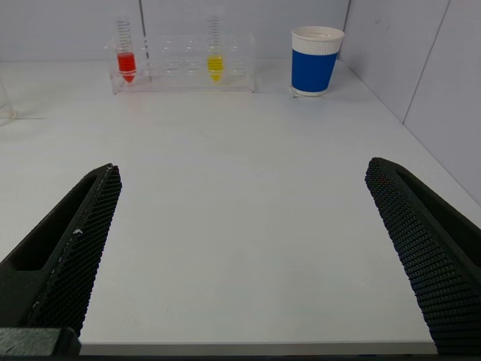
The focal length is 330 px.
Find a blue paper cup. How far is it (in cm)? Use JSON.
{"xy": [317, 40], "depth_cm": 45.7}
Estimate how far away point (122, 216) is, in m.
0.307
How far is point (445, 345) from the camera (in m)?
0.080
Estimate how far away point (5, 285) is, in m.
0.072
